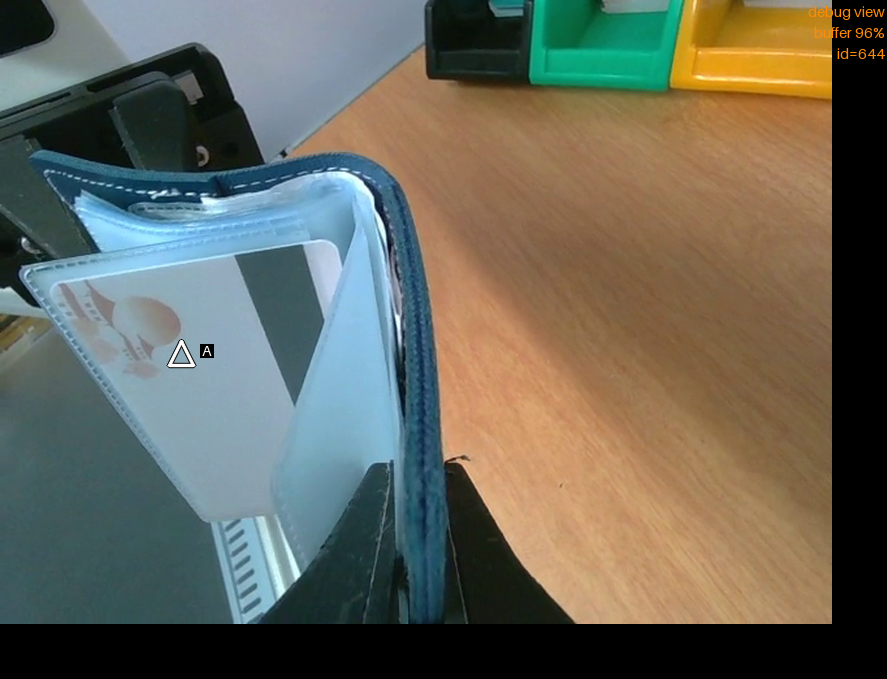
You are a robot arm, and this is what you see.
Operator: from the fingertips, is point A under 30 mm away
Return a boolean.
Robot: False
